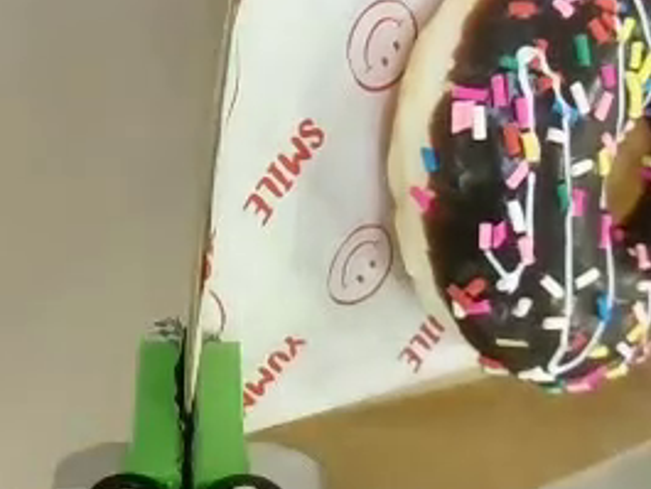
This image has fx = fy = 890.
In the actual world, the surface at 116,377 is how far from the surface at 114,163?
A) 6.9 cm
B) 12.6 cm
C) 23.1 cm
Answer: B
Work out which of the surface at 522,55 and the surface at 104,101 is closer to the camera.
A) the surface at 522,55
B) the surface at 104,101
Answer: A
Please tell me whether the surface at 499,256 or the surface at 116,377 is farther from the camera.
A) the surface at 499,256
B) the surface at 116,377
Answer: B
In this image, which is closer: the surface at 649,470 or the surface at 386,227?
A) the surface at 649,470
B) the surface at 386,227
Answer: B
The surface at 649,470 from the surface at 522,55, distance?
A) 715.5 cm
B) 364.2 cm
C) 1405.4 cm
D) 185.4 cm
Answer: D
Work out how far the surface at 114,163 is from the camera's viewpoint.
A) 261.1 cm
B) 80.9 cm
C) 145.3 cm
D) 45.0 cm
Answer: D
